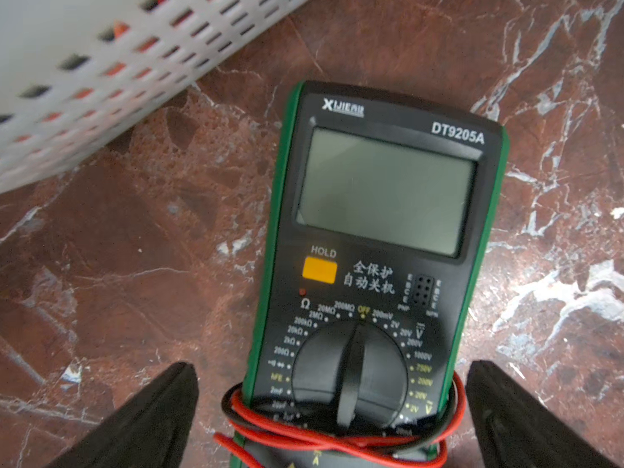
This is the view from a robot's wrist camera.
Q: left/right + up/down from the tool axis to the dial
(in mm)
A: right 7 millimeters, down 10 millimeters
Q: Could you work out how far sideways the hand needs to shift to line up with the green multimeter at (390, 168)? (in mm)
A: right 22 millimeters
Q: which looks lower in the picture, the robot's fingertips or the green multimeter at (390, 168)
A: the robot's fingertips
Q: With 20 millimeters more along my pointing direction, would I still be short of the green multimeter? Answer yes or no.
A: yes
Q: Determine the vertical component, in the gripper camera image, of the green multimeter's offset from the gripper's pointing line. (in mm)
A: up 54 millimeters
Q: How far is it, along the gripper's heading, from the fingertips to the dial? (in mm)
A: 6 millimeters
